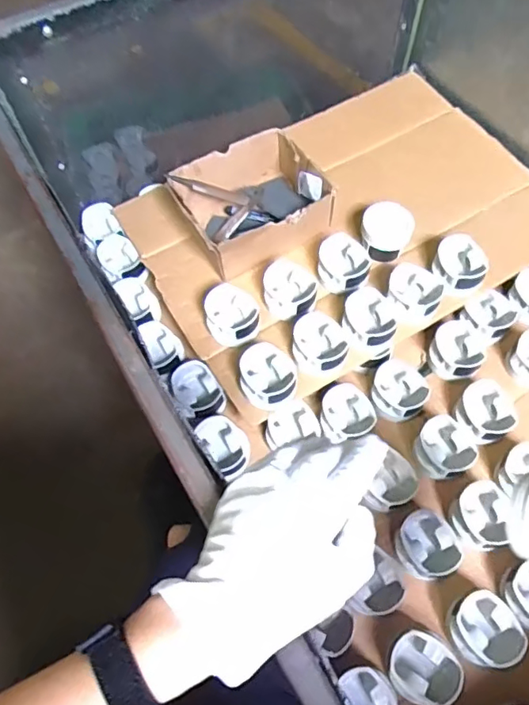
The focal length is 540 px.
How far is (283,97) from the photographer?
1.42m

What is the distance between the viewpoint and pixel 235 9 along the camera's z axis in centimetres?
161.4

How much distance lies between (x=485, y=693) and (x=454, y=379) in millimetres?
389

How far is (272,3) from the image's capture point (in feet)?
5.49

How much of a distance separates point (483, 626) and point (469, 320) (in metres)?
0.42

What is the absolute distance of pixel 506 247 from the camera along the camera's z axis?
850mm

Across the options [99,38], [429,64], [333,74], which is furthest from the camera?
[333,74]

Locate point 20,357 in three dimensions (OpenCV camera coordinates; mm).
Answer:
(-551, 12, 1224)

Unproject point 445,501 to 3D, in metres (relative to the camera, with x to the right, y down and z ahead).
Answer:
(0.242, 0.200, 0.724)

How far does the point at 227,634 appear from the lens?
0.30m

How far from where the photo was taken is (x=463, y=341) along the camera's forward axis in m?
0.80

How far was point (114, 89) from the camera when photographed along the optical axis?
0.85 meters

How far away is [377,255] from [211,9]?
1178 mm

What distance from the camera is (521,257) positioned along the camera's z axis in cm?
83.9

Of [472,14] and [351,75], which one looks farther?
[351,75]

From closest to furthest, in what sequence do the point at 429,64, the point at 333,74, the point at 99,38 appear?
the point at 99,38, the point at 429,64, the point at 333,74

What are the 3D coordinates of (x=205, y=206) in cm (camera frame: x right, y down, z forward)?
(-9.4, -23.3, 86.2)

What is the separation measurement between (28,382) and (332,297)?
0.76 m

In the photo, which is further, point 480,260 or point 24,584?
point 24,584

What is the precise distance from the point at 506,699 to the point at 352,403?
0.39 meters

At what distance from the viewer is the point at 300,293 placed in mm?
772

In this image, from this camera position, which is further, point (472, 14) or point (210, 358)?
point (472, 14)

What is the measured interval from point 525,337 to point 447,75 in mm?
503
